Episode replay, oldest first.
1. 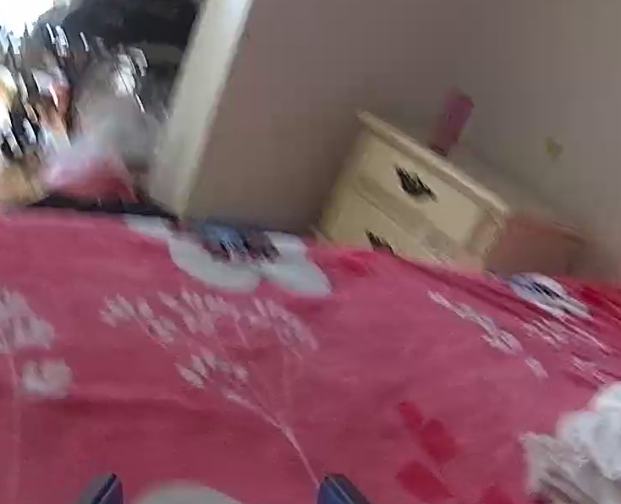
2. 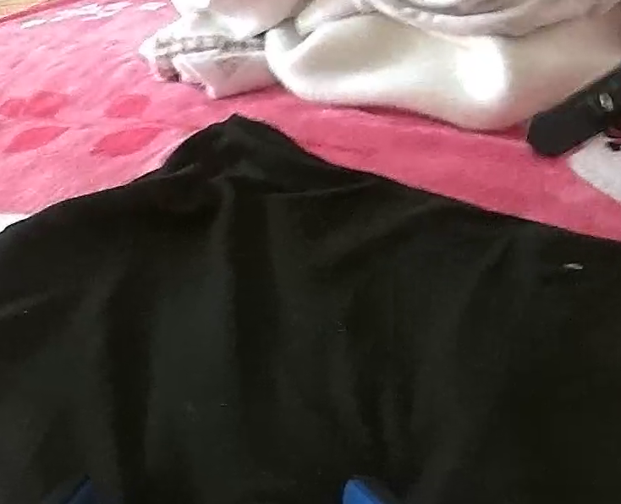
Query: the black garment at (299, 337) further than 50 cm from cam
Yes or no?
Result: no
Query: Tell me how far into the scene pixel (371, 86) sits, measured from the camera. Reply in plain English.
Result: The range from the camera to pixel (371, 86) is 43 cm.
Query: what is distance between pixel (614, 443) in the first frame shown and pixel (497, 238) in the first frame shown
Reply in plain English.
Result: Pixel (497, 238) in the first frame shown lies at a distance from pixel (614, 443) in the first frame shown of about 87 cm.
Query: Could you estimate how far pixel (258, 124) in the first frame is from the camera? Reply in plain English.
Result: The range from the camera to pixel (258, 124) in the first frame is 177 cm.
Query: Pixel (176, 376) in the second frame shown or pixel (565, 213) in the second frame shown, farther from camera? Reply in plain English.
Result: Between pixel (176, 376) in the second frame shown and pixel (565, 213) in the second frame shown, the more distant from the lens is pixel (565, 213) in the second frame shown.
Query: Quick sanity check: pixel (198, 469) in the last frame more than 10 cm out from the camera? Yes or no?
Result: yes
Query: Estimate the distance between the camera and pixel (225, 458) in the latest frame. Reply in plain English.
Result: The estimated depth of pixel (225, 458) in the latest frame from the camera is 19 cm.
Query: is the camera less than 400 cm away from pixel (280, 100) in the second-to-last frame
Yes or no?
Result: yes
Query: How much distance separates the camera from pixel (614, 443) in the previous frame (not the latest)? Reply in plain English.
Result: The camera depth at pixel (614, 443) in the previous frame (not the latest) is 51 cm.
